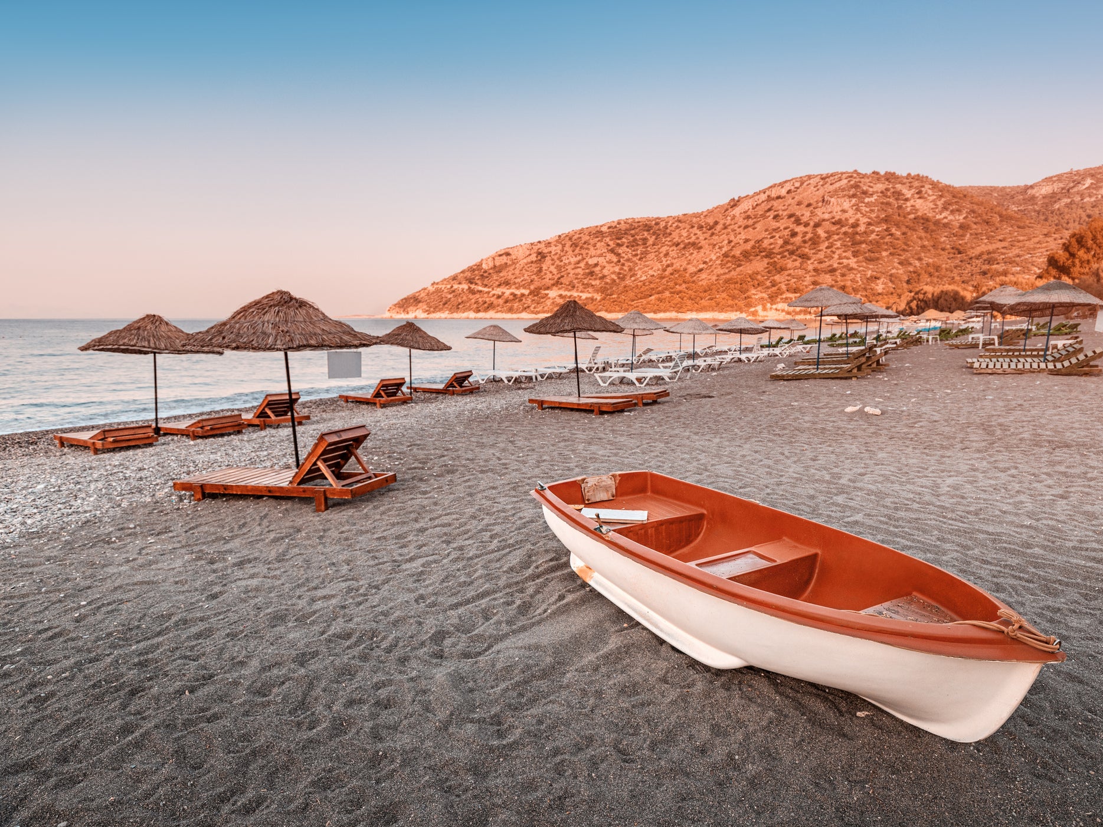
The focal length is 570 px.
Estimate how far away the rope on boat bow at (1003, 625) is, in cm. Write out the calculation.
Endpoints: (941, 623), (1054, 653)
Physical span ≈ 38.8 cm
Span in pixels = √((1054 − 941)² + (653 − 623)²) = 117 px
Depth = focal length × physical span ÷ span in pixels = 570 × 38.8 ÷ 117 = 189.0 cm
